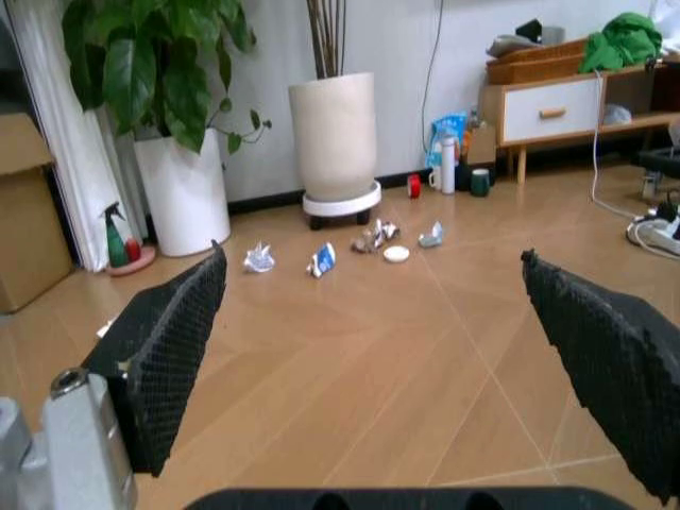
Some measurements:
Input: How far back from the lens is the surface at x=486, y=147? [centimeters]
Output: approx. 174.4 centimeters
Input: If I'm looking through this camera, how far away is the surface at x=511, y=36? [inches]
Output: approx. 65.7 inches
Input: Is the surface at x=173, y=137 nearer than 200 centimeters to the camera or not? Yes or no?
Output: yes
